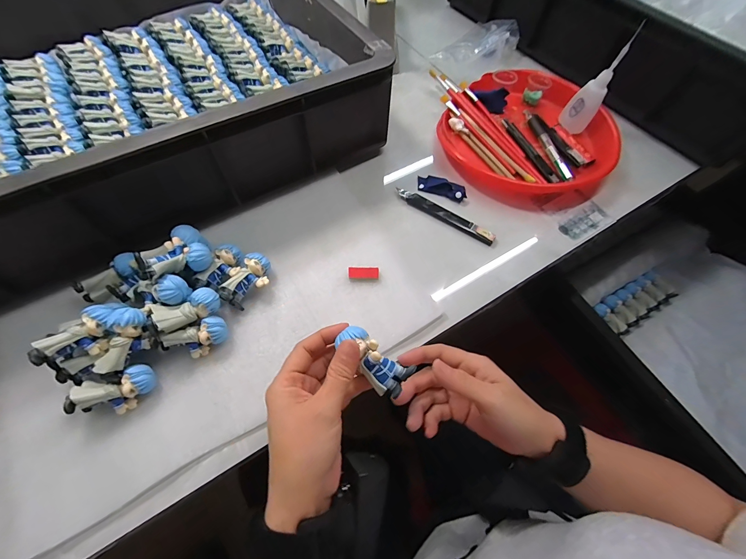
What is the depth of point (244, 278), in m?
0.324
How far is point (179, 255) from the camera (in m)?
0.297
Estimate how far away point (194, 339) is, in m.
0.295
